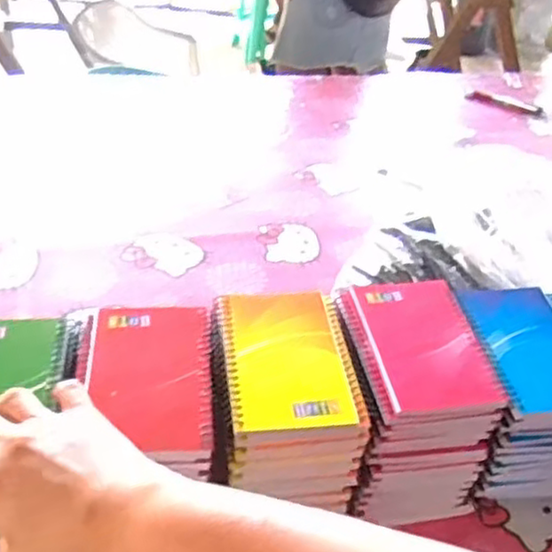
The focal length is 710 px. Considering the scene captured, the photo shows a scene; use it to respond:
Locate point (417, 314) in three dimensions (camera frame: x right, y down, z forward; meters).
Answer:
(0.112, 0.030, 0.556)

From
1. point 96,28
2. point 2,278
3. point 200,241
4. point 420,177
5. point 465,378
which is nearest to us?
point 465,378

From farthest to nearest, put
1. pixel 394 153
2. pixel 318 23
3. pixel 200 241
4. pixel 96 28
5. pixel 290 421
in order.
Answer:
pixel 96 28, pixel 318 23, pixel 394 153, pixel 200 241, pixel 290 421

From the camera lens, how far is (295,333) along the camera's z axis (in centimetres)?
51.5

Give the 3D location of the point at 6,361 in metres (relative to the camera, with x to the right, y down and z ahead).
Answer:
(-0.182, 0.058, 0.485)

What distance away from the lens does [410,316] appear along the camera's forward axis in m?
0.56

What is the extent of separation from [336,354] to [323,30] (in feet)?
4.88

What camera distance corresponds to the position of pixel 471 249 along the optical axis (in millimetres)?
664

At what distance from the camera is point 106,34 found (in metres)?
2.17

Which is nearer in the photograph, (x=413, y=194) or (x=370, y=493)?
(x=370, y=493)

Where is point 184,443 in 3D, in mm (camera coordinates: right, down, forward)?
(-58, 105, 450)

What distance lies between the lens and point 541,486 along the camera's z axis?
56.7 cm

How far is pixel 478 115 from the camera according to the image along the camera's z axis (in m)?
1.20

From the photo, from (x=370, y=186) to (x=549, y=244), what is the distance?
0.31 m

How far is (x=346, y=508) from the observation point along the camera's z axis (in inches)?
20.05

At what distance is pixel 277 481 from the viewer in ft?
1.58

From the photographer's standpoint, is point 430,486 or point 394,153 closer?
point 430,486

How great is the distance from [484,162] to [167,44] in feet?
5.61

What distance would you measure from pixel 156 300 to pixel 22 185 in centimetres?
27.7

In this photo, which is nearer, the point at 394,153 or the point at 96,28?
the point at 394,153

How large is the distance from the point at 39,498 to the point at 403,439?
250 millimetres

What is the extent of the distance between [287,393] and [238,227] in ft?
1.33

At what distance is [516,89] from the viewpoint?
1312mm
